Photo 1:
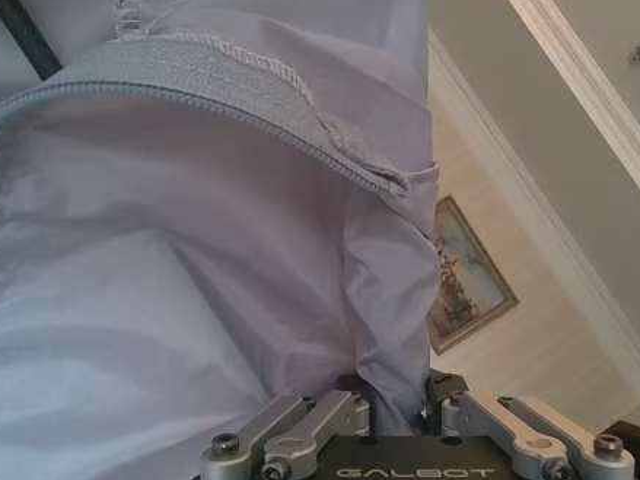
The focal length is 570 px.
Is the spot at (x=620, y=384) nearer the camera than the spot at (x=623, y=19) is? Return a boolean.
False
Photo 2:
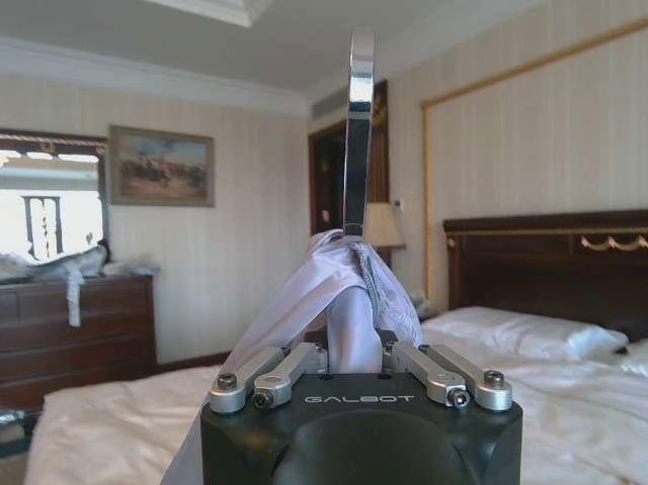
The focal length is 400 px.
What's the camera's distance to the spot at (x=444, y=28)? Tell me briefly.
I'd estimate 2.53 m.
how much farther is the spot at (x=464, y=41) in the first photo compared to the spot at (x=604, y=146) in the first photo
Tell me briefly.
The gap is 0.72 m.
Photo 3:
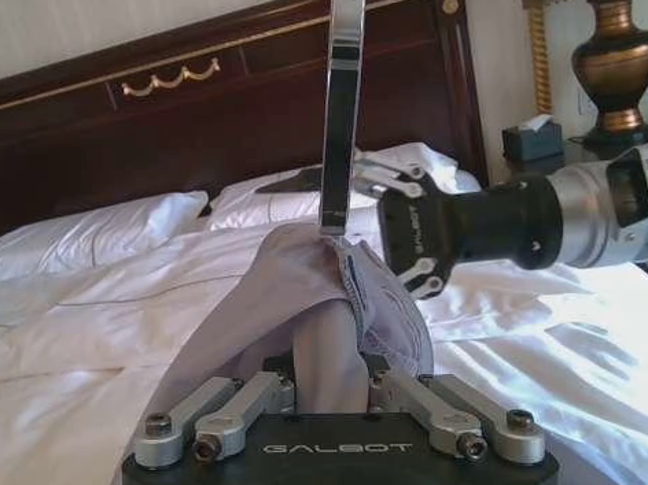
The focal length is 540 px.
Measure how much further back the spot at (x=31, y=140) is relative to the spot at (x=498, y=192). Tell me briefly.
The spot at (x=31, y=140) sits 1.52 m further back.
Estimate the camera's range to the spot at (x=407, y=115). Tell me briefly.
The spot at (x=407, y=115) sits about 1.77 m away.
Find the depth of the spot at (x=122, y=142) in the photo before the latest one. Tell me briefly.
3.12 m, roughly.
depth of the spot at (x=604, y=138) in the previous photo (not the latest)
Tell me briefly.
Estimated at 1.82 m.
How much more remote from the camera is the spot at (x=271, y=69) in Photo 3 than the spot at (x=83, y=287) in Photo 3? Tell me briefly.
Close to 0.58 m.
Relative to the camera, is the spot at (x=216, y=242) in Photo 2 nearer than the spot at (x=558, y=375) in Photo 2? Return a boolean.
False
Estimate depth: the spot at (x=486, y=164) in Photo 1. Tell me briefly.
I'd estimate 3.67 m.
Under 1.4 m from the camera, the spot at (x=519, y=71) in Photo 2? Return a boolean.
False
